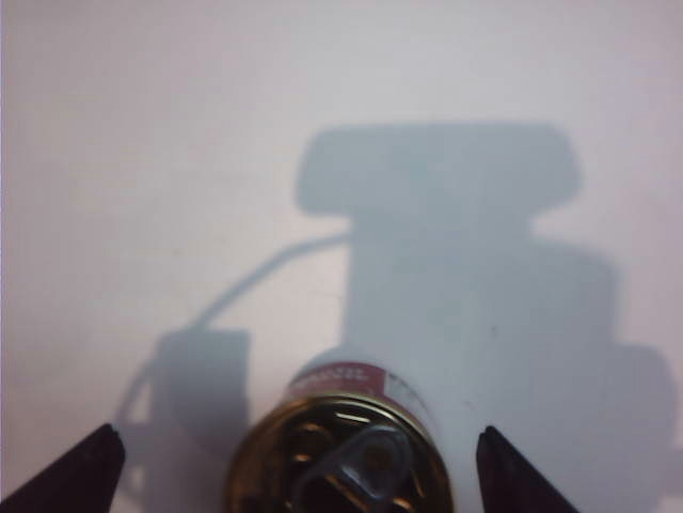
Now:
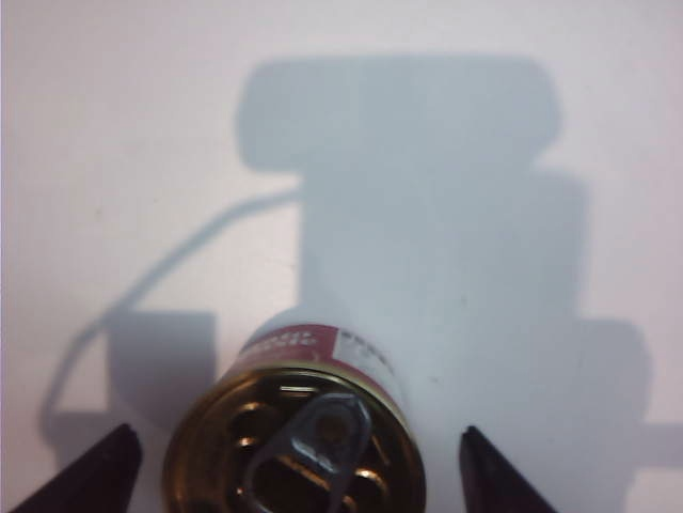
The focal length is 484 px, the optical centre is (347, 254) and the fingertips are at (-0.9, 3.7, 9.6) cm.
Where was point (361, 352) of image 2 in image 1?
[406, 394]
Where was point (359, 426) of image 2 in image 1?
[401, 460]
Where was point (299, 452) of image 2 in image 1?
[346, 475]
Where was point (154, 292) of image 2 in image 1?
[219, 319]
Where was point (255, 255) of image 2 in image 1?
[309, 293]
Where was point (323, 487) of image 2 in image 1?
[362, 510]
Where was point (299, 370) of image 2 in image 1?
[356, 401]
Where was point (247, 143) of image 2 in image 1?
[304, 193]
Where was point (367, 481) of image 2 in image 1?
[401, 509]
